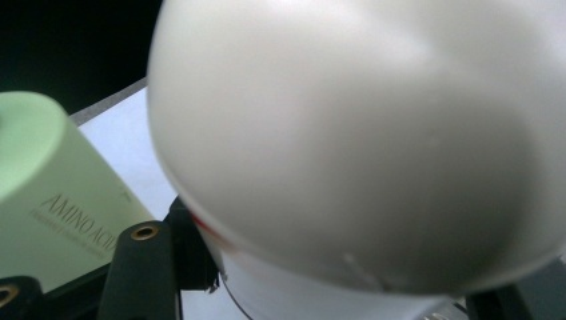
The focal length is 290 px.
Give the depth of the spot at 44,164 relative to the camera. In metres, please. 0.121
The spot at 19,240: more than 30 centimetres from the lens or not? No
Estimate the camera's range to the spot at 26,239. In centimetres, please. 12.5
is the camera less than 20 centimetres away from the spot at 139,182 No
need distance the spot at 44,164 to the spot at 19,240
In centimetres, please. 3.5
